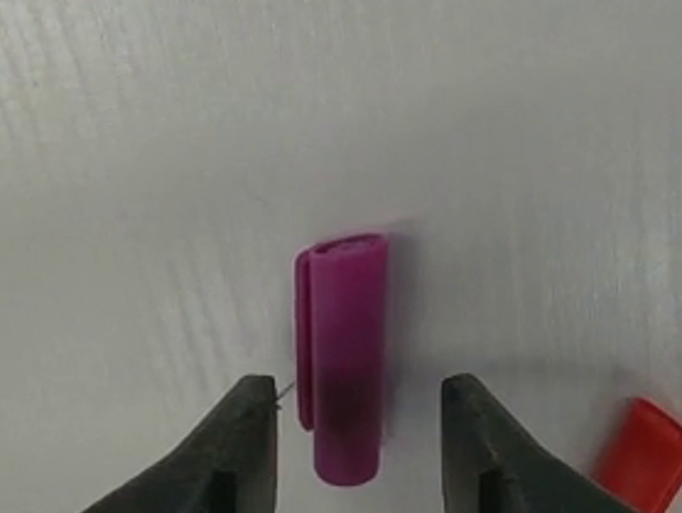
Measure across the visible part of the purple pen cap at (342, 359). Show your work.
Real span ~ 1.4 cm
Edge pixels: (298, 359), (383, 359)
Span in pixels = 383 - 298 = 85 px
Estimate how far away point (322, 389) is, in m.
0.152
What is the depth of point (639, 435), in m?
0.152
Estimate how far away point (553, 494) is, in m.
0.096
